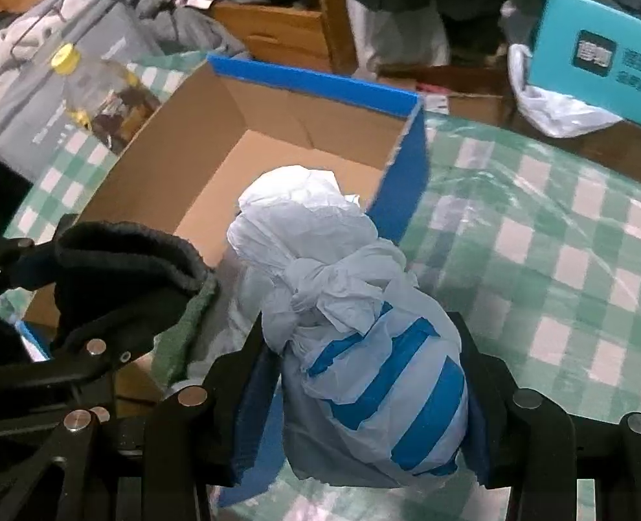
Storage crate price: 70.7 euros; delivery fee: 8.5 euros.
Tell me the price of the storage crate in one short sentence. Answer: The storage crate costs 70.7 euros.
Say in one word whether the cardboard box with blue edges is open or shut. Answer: Open
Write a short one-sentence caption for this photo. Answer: A gripper holds a knotted white and blue plastic bag near a cardboard box on a checked tablecloth.
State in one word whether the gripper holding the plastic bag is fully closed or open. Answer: Open
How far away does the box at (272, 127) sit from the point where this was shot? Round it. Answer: approx. 40 centimeters
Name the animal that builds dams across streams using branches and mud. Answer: The beaver
